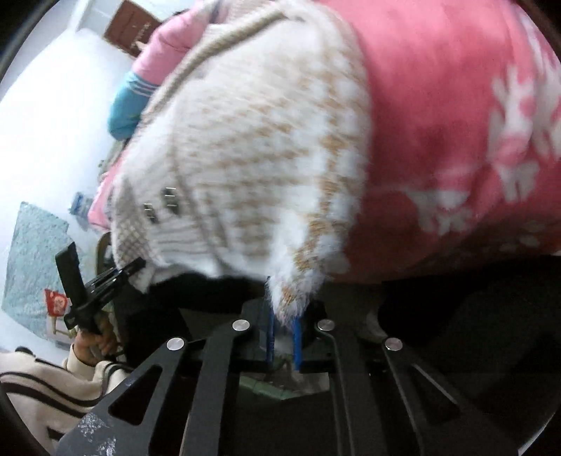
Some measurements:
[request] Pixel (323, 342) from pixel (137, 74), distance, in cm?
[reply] About 100.9 cm.
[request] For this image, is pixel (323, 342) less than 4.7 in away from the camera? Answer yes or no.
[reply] Yes.
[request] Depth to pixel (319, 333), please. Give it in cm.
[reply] About 8.0 cm.
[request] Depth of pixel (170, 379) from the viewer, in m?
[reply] About 0.050 m.
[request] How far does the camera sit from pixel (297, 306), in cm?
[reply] About 8.9 cm.
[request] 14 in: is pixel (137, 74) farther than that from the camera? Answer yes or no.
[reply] Yes.
